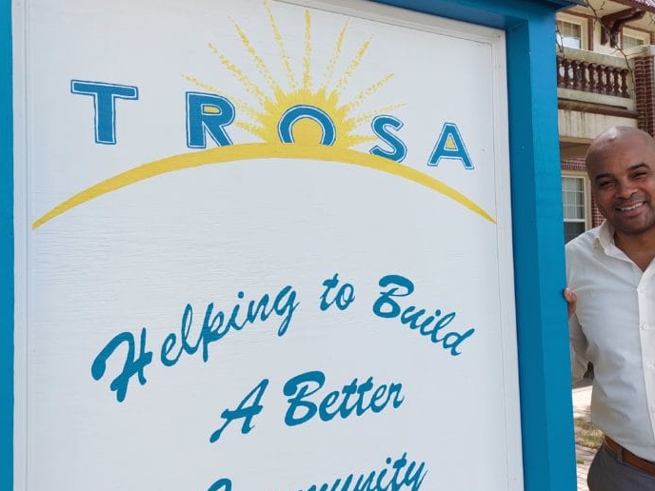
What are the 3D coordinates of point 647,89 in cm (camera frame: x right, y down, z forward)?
(575, -280, 1199)

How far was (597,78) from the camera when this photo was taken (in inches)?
466

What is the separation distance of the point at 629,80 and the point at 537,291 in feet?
39.1

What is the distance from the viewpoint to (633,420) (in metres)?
2.20

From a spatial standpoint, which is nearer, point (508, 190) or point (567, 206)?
point (508, 190)

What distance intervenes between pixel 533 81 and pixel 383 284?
0.72 metres

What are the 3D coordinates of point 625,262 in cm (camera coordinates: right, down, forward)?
(100, 6, 227)

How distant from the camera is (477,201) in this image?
1.82 metres

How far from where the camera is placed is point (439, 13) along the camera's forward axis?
1781mm

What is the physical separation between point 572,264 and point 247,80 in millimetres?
1446

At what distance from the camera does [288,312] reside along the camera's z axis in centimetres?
154

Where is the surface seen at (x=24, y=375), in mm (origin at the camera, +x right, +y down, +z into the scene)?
(-530, 227, 1281)

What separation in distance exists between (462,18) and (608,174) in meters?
0.77

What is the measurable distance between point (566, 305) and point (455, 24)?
82 centimetres

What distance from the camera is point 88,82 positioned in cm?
136

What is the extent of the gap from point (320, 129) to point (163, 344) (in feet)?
1.92

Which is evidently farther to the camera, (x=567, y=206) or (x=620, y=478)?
(x=567, y=206)

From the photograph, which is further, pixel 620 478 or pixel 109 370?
pixel 620 478

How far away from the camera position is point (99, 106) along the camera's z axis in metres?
1.36

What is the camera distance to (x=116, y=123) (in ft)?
4.50

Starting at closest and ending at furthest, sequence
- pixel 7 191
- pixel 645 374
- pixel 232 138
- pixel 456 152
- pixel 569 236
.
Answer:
pixel 7 191
pixel 232 138
pixel 456 152
pixel 645 374
pixel 569 236

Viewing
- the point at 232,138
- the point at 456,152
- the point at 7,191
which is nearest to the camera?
the point at 7,191

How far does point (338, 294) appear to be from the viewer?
1608 millimetres
